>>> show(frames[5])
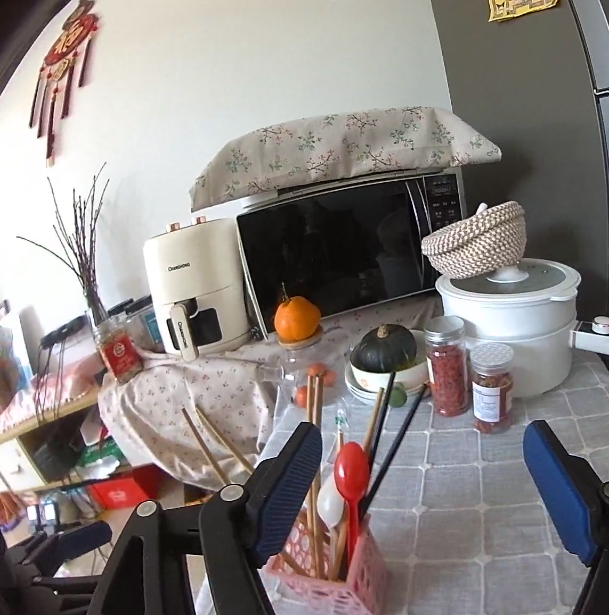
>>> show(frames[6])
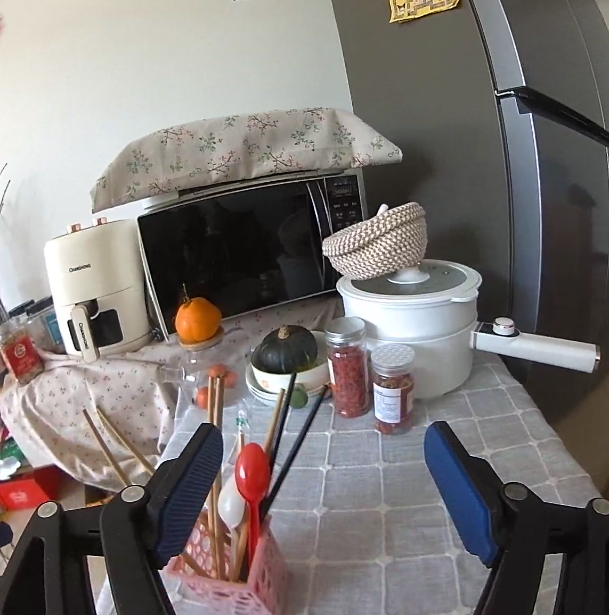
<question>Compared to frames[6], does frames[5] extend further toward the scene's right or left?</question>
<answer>Left.</answer>
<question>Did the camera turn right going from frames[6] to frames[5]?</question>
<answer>No.</answer>
